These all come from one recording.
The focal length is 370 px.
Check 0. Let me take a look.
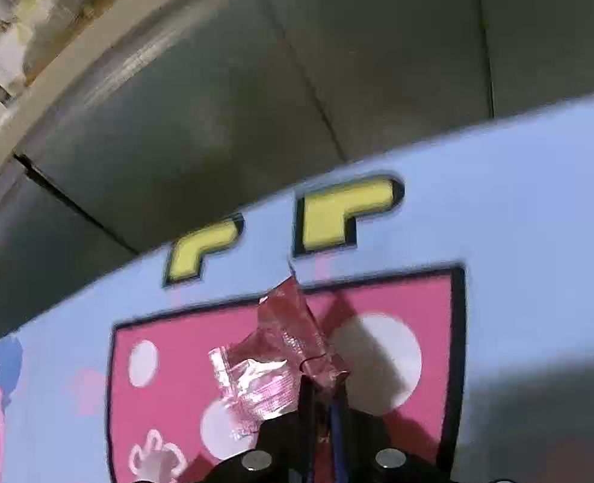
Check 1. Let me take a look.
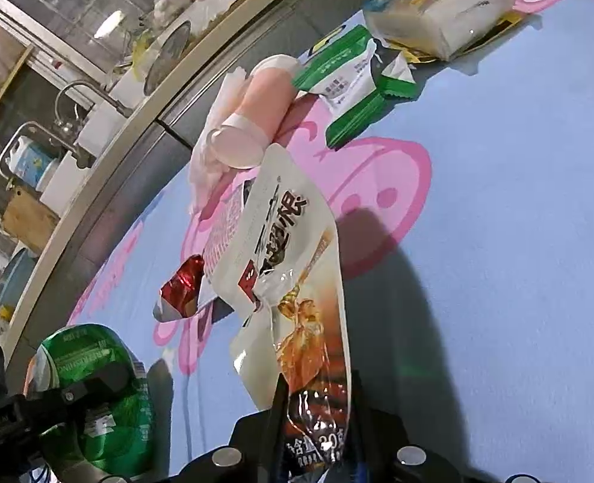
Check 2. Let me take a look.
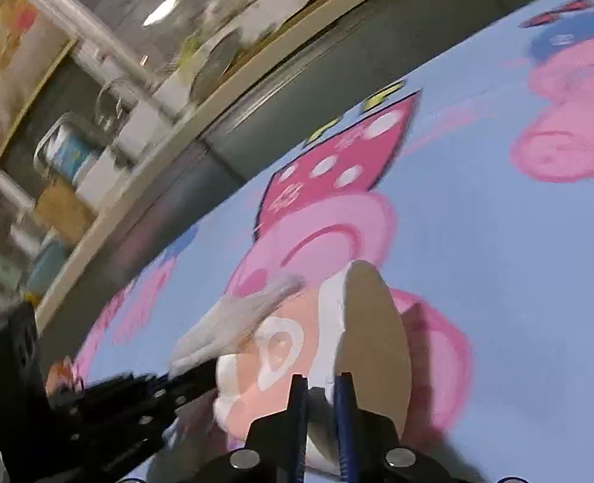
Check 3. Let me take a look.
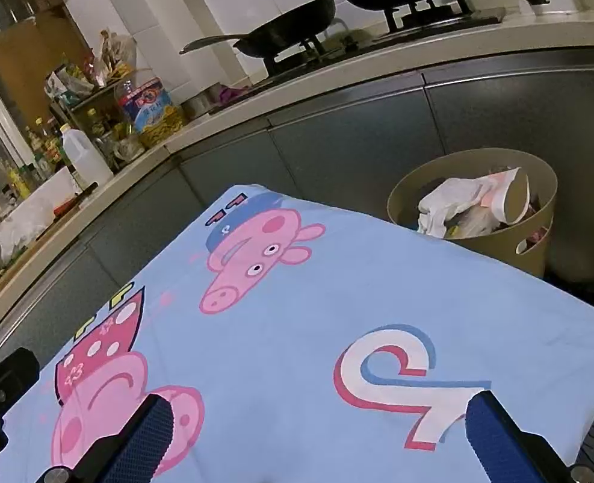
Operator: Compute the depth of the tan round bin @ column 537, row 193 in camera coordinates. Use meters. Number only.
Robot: 0.397
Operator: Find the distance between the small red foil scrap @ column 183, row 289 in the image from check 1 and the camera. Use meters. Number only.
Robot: 0.210
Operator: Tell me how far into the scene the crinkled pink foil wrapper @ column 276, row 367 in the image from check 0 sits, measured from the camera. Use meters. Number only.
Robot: 0.127
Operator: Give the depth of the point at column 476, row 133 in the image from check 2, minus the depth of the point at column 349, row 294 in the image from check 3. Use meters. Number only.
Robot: -0.095
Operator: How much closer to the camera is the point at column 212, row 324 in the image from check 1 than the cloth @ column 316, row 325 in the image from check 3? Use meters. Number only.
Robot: 0.098
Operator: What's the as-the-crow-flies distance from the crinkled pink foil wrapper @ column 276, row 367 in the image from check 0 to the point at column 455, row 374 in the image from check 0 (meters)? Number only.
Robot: 0.068
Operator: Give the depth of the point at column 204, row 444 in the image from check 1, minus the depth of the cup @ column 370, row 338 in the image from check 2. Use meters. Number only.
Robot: 0.021
